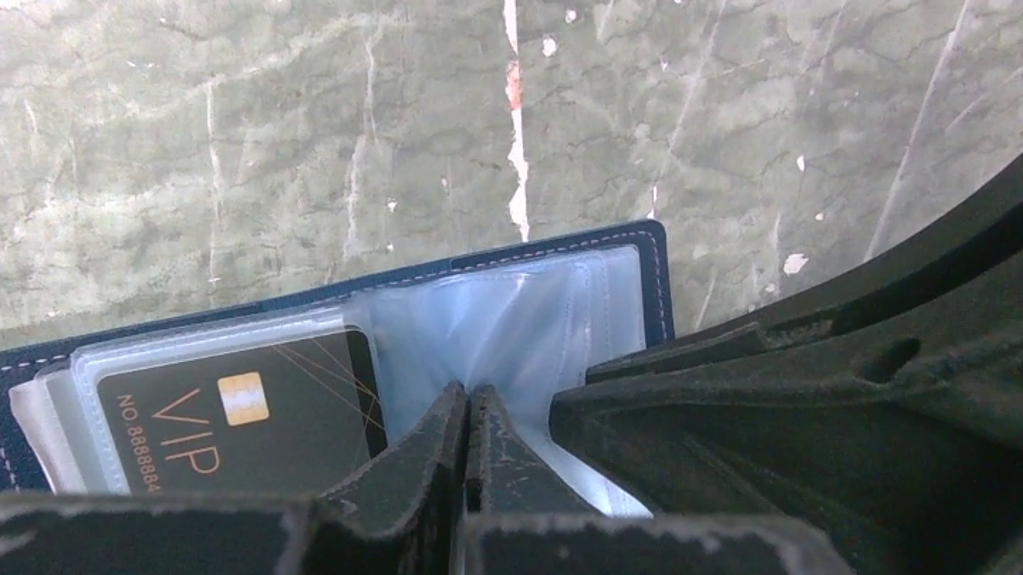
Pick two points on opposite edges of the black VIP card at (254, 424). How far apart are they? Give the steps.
Real span ≈ 5.5 cm
Endpoints: (117, 451), (378, 401)
Apparent span = sqrt((378 - 117)^2 + (451 - 401)^2) = 266 px
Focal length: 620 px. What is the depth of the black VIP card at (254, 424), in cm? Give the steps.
Depth = focal length * real span / apparent span = 620 * 5.5 / 266 = 12.8 cm
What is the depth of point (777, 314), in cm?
12.1
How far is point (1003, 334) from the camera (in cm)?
7.2
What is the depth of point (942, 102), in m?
0.18
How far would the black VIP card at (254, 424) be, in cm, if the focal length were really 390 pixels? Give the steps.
Depth = focal length * real span / apparent span = 390 * 5.5 / 266 = 8.1 cm
